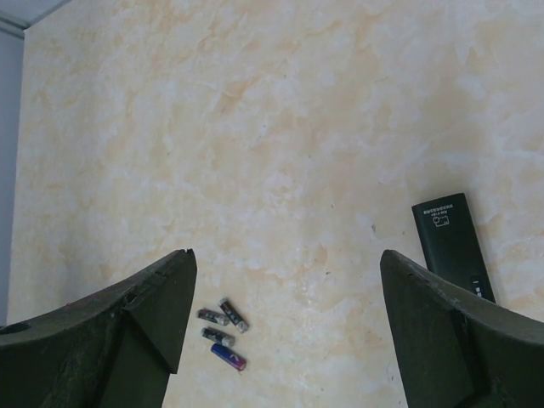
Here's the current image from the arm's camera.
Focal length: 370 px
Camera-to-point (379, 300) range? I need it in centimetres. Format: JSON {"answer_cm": 30.2}
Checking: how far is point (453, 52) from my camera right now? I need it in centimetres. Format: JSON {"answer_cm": 28.1}
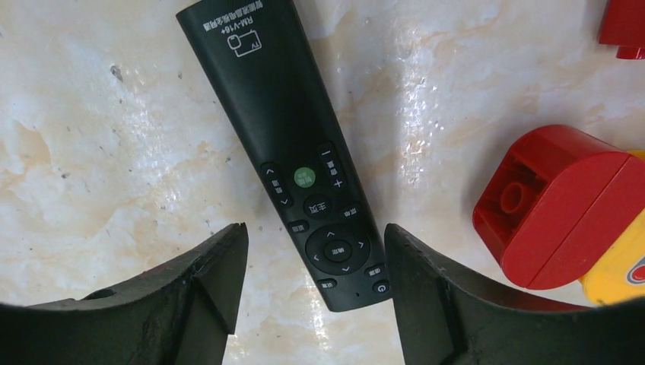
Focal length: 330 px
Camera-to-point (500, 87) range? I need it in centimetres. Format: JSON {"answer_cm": 13.2}
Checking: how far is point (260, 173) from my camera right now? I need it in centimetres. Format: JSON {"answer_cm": 13.7}
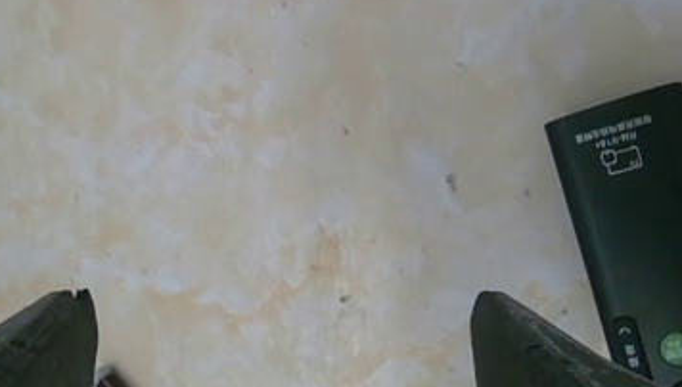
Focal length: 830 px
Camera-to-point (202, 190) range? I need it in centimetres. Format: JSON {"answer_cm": 33.5}
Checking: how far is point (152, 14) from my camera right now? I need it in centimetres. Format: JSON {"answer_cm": 34.4}
